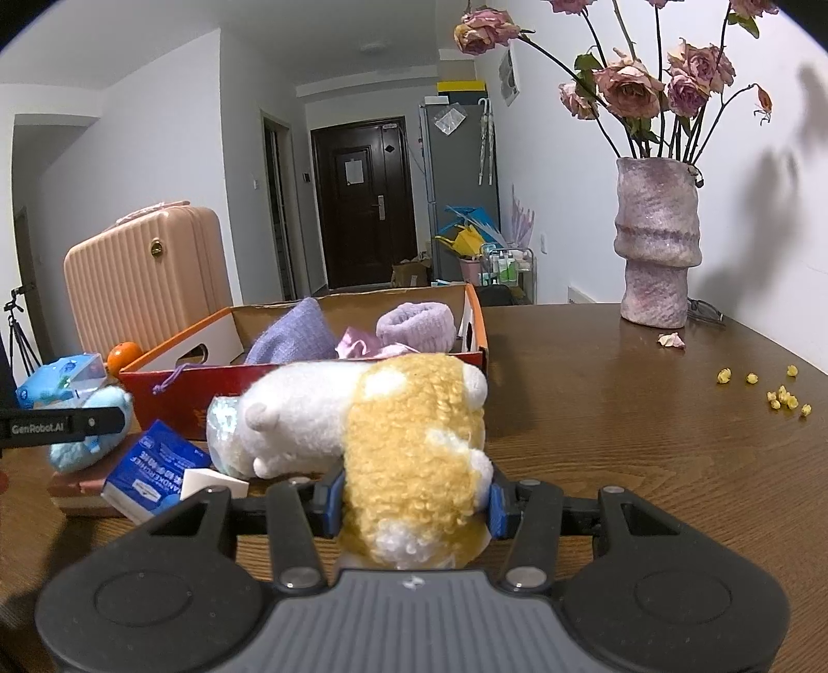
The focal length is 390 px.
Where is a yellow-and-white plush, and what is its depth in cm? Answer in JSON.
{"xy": [418, 468], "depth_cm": 10.8}
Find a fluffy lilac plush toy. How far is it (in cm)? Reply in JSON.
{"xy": [424, 325], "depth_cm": 39.3}
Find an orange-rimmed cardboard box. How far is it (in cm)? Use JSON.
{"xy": [220, 342], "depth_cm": 45.6}
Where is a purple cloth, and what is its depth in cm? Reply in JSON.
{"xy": [300, 335], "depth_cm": 34.0}
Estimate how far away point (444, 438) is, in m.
0.118
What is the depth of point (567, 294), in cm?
144.1
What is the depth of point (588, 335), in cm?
46.1
